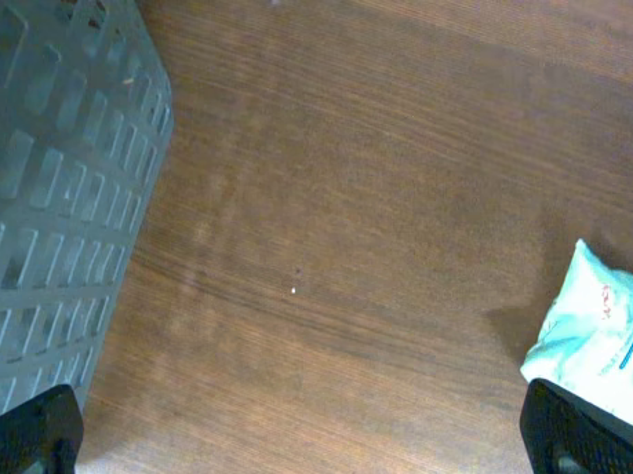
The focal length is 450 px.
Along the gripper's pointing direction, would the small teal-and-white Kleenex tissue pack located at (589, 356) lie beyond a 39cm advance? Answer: no
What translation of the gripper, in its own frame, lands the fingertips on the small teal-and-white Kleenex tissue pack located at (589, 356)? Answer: 19.4cm right, 12.6cm down and 17.0cm forward
